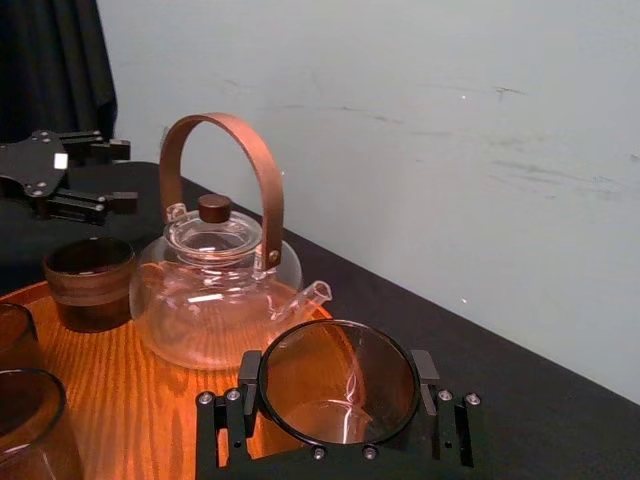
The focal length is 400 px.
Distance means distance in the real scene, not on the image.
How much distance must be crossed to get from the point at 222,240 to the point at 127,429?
14.5 centimetres

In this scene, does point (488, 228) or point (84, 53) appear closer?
point (488, 228)

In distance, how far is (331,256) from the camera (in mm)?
520

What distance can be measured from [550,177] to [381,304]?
0.656 feet

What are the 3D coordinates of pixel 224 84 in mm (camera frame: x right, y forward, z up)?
(-155, 623, 257)

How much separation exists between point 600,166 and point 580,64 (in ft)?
0.262

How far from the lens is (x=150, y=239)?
20.42 inches

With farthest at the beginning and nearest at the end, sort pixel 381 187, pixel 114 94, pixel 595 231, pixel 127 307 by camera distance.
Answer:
pixel 114 94
pixel 381 187
pixel 127 307
pixel 595 231

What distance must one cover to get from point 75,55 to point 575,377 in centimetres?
107.5

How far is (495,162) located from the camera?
36.1 centimetres

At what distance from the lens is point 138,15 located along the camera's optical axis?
0.763m

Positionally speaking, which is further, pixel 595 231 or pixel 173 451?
pixel 595 231

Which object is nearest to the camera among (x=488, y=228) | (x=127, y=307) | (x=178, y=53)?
(x=127, y=307)

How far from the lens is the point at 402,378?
0.174 m

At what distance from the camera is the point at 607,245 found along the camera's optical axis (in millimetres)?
315

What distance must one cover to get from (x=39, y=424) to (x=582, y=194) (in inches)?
16.52

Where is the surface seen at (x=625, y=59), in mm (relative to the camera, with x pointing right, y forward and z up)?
(217, 280, 134)

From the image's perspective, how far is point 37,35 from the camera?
830 mm

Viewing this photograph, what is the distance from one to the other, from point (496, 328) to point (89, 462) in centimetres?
36.1

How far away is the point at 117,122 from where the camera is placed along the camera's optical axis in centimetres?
96.7

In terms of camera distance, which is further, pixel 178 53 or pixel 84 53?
pixel 84 53

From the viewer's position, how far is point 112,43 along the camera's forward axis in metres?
0.876

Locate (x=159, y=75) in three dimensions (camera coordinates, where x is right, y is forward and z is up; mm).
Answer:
(-317, 762, 333)
